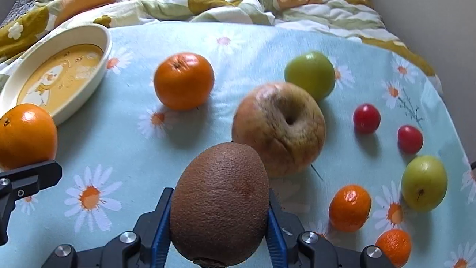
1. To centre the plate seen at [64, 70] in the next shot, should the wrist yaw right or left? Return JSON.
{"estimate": "left"}
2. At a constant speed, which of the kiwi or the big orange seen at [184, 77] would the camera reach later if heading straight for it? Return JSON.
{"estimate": "the big orange"}
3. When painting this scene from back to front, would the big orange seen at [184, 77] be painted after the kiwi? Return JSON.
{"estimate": "no"}
